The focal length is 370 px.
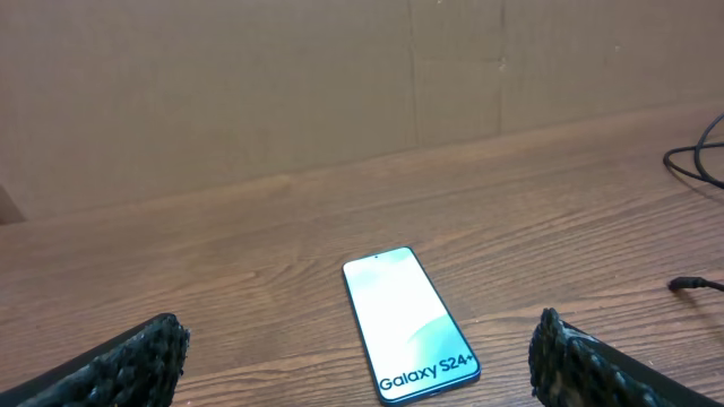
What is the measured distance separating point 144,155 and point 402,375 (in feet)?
1.777

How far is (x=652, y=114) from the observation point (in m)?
0.624

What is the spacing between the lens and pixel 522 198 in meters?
0.457

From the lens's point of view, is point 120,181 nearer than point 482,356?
No

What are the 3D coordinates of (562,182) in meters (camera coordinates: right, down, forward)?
(0.260, -0.028, 0.475)

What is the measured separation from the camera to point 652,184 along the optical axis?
442 millimetres

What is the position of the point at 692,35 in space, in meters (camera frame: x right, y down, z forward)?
(0.550, -0.282, 0.607)

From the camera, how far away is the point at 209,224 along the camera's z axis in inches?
20.14

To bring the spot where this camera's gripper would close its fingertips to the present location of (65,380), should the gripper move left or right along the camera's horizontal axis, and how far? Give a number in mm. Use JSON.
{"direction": "left", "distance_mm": 49}

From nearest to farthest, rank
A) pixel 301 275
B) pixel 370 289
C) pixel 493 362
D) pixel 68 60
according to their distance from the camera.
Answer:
pixel 493 362, pixel 370 289, pixel 301 275, pixel 68 60

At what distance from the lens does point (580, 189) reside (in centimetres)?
45.5

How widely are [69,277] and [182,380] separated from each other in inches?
10.56

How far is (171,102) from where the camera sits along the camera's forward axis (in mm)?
558

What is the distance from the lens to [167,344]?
8.9cm

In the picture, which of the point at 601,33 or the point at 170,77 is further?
the point at 601,33

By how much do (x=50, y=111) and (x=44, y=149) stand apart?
0.066 metres

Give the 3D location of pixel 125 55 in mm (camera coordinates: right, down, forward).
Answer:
(-341, -213, 522)

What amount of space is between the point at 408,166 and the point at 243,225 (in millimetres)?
263

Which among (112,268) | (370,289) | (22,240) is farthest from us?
(22,240)

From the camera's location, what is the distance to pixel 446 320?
300 mm

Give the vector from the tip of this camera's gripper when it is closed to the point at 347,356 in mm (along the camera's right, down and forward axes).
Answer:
(-11, 88, 199)

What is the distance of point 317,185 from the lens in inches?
22.47

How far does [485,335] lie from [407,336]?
62mm

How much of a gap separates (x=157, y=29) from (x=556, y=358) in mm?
610

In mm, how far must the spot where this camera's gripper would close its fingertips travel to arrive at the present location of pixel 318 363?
221

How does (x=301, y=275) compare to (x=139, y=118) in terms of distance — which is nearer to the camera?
(x=301, y=275)

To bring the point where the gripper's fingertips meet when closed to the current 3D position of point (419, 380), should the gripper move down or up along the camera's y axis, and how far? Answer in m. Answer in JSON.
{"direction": "down", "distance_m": 0.091}
